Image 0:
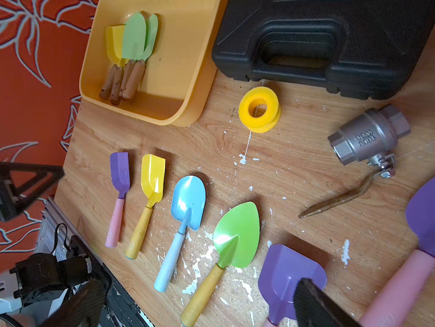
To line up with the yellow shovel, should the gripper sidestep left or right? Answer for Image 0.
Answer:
Left.
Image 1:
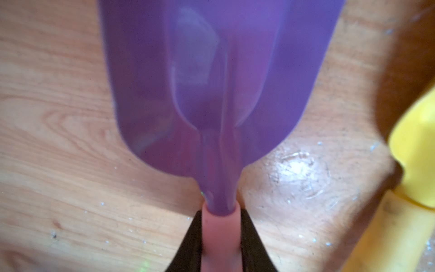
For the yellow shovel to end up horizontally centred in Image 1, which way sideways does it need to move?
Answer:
Left.
